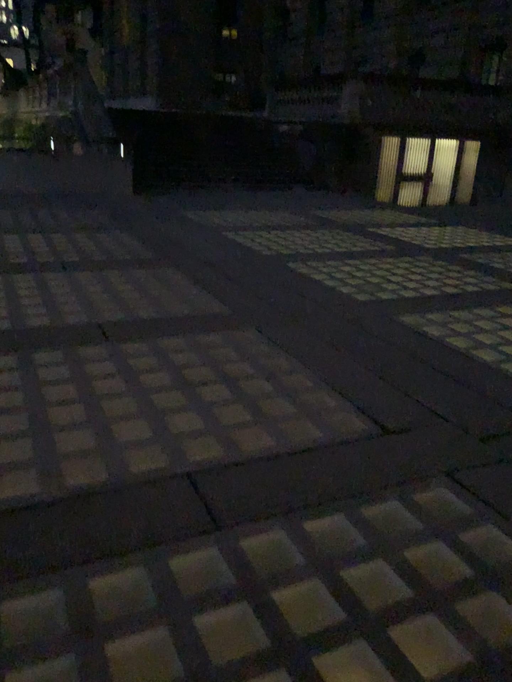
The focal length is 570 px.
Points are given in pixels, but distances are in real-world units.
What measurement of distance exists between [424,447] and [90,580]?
1.71m

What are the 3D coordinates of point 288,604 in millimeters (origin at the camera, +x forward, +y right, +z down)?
(1846, 107, 882)

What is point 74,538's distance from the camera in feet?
6.75

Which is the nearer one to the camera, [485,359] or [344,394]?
[344,394]

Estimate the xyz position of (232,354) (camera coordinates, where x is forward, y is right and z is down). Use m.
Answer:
(3.89, -0.16, 0.14)

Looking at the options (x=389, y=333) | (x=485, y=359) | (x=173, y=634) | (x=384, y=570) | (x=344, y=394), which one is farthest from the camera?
(x=389, y=333)

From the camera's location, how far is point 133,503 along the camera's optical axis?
2.29m

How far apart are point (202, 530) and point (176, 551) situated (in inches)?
5.6

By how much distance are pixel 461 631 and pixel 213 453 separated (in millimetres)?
1302

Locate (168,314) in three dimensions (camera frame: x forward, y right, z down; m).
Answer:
(4.58, -0.70, -0.15)

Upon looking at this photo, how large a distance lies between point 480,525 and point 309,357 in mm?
1850

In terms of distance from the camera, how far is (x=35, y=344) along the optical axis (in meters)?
3.82

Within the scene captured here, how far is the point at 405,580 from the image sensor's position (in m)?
1.99

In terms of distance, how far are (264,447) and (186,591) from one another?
98 centimetres

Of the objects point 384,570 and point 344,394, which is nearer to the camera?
point 384,570

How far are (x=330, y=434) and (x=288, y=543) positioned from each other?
2.98ft

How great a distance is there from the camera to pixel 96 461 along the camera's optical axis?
2.57 metres

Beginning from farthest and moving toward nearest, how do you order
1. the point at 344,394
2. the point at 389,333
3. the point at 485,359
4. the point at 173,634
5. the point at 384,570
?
the point at 389,333 → the point at 485,359 → the point at 344,394 → the point at 384,570 → the point at 173,634

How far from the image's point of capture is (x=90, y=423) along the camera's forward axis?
114 inches

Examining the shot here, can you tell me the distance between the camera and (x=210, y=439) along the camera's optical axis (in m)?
2.83

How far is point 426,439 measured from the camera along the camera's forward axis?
9.60 feet

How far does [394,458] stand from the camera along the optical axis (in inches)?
108
